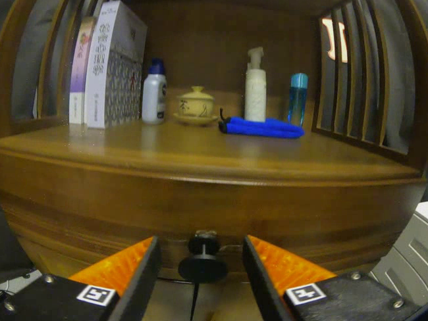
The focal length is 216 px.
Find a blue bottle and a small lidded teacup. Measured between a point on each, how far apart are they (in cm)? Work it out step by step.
Blue bottle: pixel (297, 99), depth ≈ 39.7 cm
Small lidded teacup: pixel (196, 105), depth ≈ 38.3 cm
Offset in the image plane ≈ 20.6 cm
Depth offset = 39.7 - 38.3 = 1.4 cm
Straight-line distance = √(offset in the image plane² + depth offset²) = √(20.6² + 1.4²) = 20.6 cm
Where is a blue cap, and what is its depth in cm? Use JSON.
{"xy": [157, 67], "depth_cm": 36.2}
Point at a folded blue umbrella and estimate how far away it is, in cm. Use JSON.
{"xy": [261, 128], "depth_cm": 34.7}
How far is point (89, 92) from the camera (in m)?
0.29
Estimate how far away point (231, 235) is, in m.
0.17
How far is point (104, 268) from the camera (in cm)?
9.3
